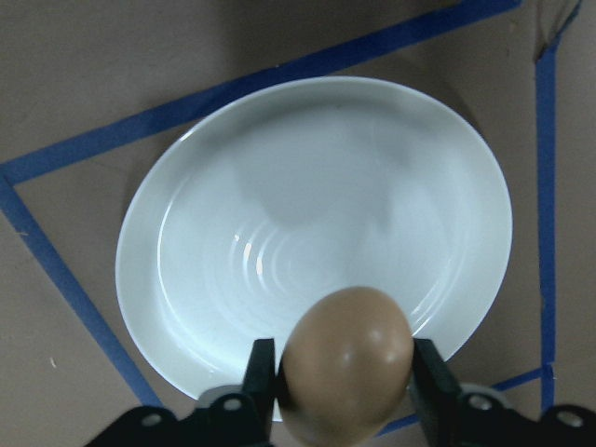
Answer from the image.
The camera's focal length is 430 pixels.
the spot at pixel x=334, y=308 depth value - 5.7 in
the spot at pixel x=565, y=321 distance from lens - 10.6 in
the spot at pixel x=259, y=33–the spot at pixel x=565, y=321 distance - 9.8 in
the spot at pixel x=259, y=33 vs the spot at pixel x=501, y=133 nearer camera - the spot at pixel x=259, y=33
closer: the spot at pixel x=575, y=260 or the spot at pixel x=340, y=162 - the spot at pixel x=340, y=162
